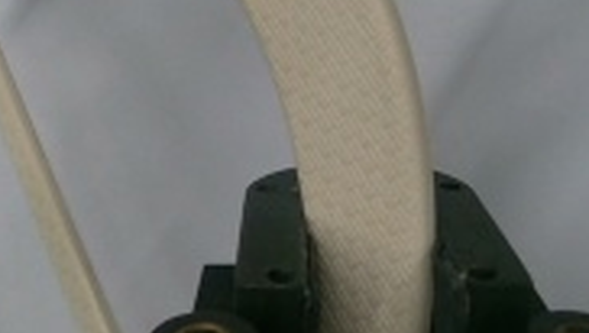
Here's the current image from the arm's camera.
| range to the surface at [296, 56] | 8.2 centimetres |
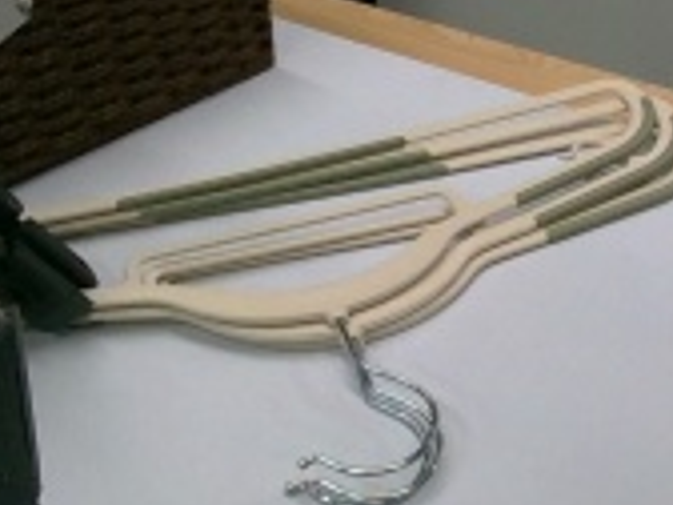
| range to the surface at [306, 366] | 34.2 centimetres |
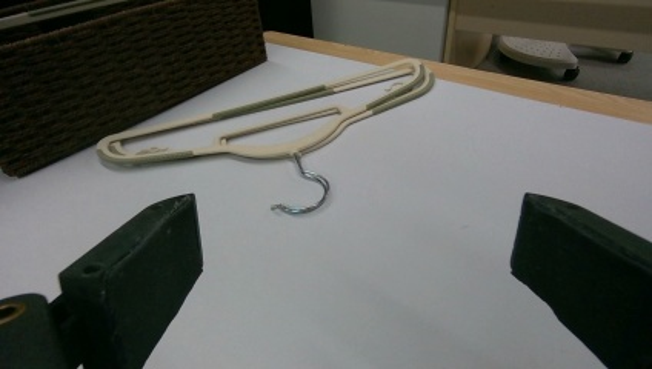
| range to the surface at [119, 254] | 6.1 centimetres |
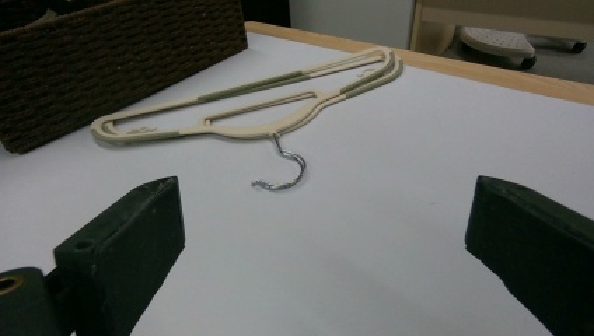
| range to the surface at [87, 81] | 37.9 centimetres |
